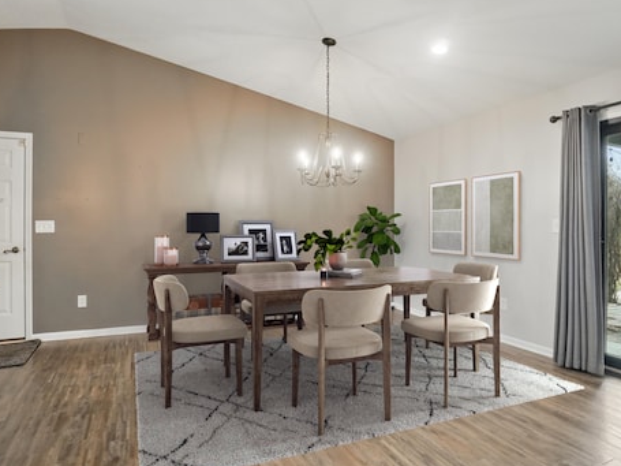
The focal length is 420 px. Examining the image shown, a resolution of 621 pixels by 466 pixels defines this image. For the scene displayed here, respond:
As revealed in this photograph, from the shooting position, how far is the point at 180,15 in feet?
11.9

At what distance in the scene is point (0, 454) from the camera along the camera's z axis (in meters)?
2.16

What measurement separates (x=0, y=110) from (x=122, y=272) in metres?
1.96

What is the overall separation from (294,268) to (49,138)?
283 centimetres

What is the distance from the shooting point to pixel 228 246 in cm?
478

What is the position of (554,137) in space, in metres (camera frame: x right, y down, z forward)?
(2.14, -0.84, 3.72)

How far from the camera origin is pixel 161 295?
2.76 m

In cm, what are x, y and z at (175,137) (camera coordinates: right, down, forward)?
(-152, -107, 472)

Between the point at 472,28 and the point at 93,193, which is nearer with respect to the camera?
the point at 472,28

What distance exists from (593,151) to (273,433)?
10.4ft

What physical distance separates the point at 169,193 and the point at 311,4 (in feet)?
8.40

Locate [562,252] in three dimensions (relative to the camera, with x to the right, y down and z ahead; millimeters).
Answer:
(2088, 156, 3523)

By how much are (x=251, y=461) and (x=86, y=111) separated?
388 centimetres

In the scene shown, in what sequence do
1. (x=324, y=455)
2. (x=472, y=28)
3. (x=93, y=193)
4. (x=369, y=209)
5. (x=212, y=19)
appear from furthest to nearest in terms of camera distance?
(x=369, y=209)
(x=93, y=193)
(x=212, y=19)
(x=472, y=28)
(x=324, y=455)

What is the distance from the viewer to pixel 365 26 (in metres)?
3.32

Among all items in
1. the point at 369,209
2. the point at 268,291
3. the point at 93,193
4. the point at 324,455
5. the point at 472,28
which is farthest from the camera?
the point at 369,209

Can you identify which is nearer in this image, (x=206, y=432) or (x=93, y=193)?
(x=206, y=432)

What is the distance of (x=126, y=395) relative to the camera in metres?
2.92

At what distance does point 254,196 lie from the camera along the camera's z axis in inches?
201

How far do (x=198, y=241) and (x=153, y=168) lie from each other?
944mm

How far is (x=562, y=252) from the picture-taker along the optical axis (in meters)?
3.52

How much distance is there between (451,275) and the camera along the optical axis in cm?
344

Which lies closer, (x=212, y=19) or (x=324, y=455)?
(x=324, y=455)
